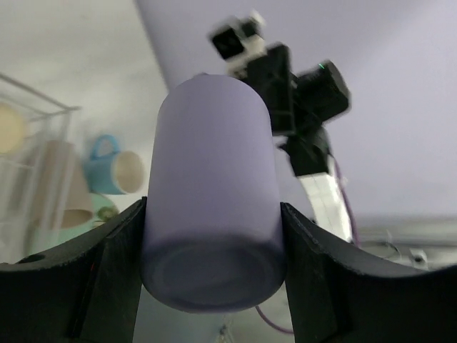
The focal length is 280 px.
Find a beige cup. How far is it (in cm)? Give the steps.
Location: (61, 155)
Endpoints: (62, 141), (62, 228)
Size in pixels = 228 - 141 = 87 px
Physical size ≈ 14.1 cm
Depth = focal length · physical size / size in pixels = 280 · 14.1 / 87 = 45.4 cm
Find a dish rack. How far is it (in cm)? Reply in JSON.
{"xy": [46, 116], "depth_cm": 48.8}
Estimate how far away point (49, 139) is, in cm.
49.0
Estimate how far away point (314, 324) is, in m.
0.083
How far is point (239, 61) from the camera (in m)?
0.355
